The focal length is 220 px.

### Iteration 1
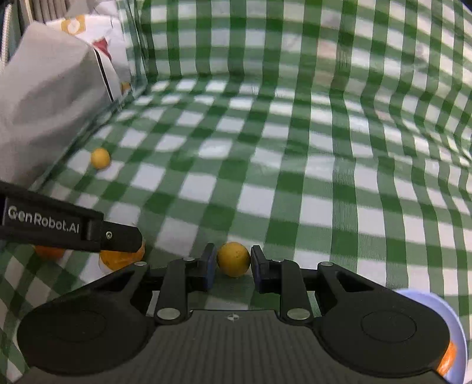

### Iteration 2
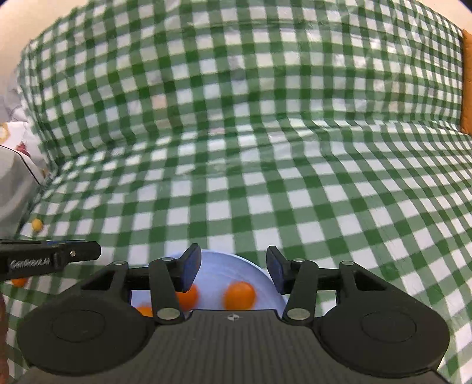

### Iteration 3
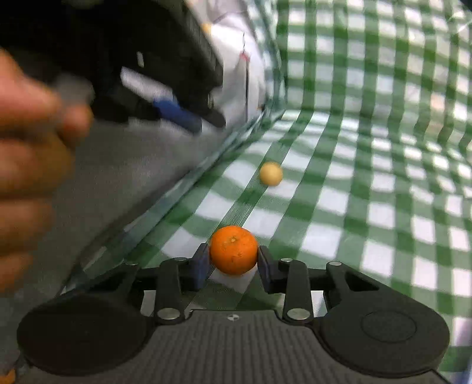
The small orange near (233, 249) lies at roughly 12.7 centimeters from the camera.
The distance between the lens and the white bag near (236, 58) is 28.8 centimeters.
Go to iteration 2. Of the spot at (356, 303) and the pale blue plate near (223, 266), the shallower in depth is the spot at (356, 303).
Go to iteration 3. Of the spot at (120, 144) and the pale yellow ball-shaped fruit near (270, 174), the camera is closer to the spot at (120, 144).
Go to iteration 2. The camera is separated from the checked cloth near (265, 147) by 41.2 centimeters.
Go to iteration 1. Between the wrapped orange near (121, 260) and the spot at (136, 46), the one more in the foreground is the wrapped orange near (121, 260).
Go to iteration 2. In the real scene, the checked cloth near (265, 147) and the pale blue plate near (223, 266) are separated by 25.0 centimeters, point to point.
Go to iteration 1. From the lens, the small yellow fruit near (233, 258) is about 13.3 centimeters away.
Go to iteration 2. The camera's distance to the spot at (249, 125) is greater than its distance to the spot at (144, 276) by 40.2 centimeters.
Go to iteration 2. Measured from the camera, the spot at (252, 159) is 39.8 centimeters away.
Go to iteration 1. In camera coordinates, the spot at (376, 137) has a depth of 27.2 centimeters.
